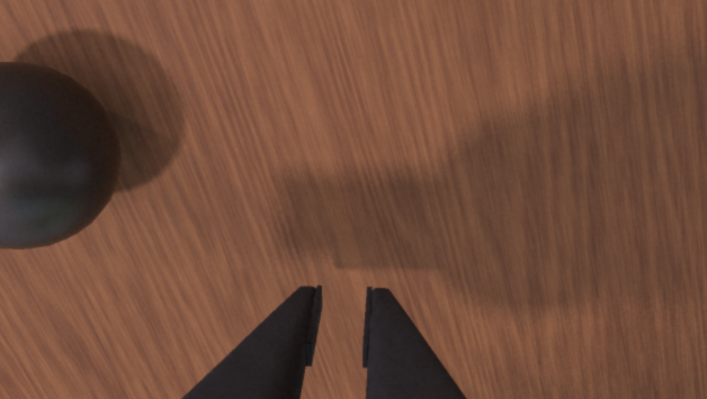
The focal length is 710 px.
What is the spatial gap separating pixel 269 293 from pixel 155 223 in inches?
1.41

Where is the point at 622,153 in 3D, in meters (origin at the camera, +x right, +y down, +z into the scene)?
(0.068, -0.012, 0.177)

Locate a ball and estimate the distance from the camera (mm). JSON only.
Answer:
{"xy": [16, 155], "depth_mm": 142}

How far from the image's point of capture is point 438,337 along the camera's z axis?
20.2 centimetres

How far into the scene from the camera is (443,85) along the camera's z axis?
0.562ft

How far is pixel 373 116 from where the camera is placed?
0.175 metres

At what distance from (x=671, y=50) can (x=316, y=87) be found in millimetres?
85

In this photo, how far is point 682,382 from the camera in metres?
0.205

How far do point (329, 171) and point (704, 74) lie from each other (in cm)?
9.5

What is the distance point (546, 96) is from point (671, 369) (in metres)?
0.094

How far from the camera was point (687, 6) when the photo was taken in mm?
161

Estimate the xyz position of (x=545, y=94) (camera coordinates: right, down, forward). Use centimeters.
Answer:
(4.7, -2.6, 17.1)

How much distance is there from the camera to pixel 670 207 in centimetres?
18.2

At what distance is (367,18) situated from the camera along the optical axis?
166 millimetres

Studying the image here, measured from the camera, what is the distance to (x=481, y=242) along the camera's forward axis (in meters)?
0.189
